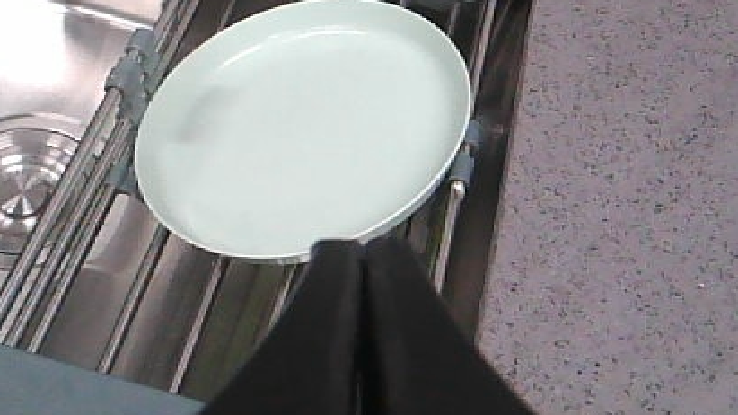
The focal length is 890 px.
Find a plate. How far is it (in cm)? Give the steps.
Pixel: (309, 126)
Edges: (139, 180), (468, 77)
Size in pixels = sqrt((468 - 139)^2 + (180 - 77)^2) = 345 px
True size: about 17.9 cm
Depth = focal length * true size / size in pixels = 890 * 17.9 / 345 = 46.2 cm
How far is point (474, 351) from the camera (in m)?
0.088
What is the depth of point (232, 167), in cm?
47.7
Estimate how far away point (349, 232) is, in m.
0.425
